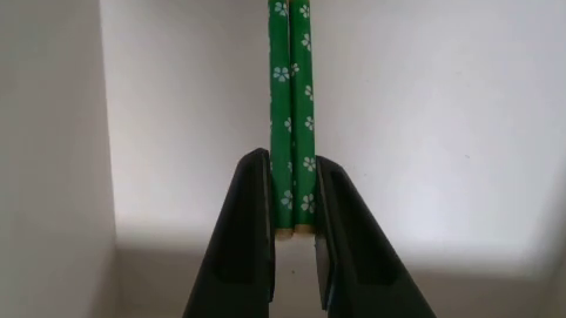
At what distance from the camera does the spot at pixel (145, 38) appear? [inches]
Answer:
roughly 8.9 inches
Checking: how far is the spot at pixel (485, 279) from the spot at pixel (561, 195)? [inches]
Answer:
roughly 3.1 inches
depth from camera for the spot at pixel (35, 297)
[inches]
Answer:
roughly 6.9 inches
please estimate depth for the spot at pixel (55, 170)
[inches]
Answer:
roughly 7.5 inches
